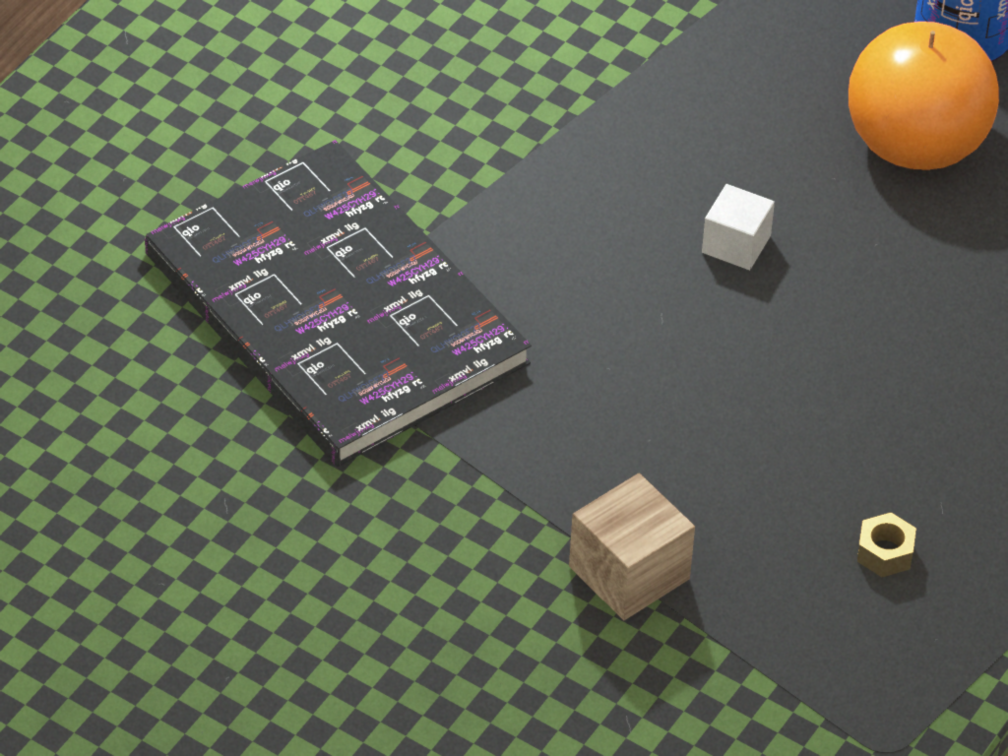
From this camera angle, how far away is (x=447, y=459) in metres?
2.055

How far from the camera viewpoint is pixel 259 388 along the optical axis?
208.1 centimetres

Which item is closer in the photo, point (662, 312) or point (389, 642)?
point (389, 642)

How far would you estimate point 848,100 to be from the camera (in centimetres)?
222.1

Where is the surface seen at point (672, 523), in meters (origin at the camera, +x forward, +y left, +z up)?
(1.980, -0.079, -0.068)

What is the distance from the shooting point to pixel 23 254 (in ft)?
7.002

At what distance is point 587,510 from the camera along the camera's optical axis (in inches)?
78.08

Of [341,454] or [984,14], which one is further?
[984,14]

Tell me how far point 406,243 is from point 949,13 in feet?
1.051

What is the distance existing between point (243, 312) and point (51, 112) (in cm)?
18.4

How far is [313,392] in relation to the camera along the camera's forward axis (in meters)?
2.061

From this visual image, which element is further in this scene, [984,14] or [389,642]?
[984,14]

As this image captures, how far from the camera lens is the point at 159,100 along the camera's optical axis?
86.90 inches

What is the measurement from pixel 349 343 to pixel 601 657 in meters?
0.218

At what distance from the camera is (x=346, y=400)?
2058 millimetres

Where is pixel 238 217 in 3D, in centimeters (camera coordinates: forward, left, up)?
(213.5, 13.5, 8.2)

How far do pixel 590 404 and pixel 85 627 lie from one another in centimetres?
27.9
